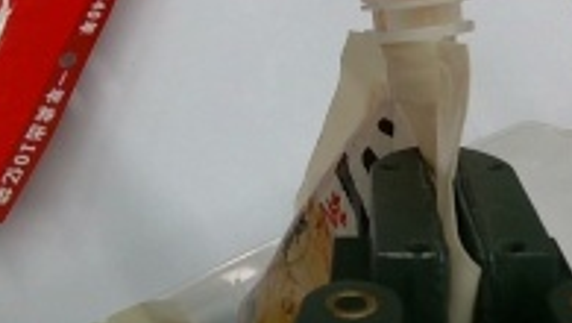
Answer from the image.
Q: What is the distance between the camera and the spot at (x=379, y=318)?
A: That's 0.067 m.
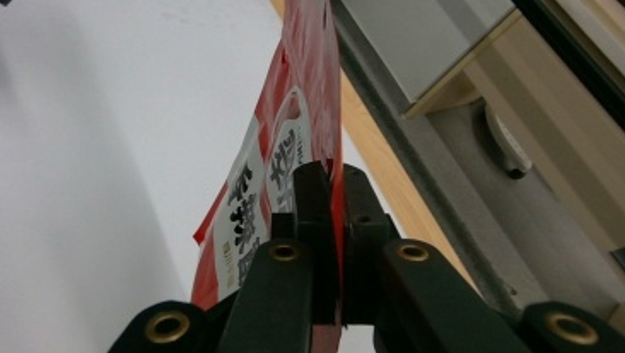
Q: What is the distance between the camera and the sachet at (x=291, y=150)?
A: That's 0.144 m.
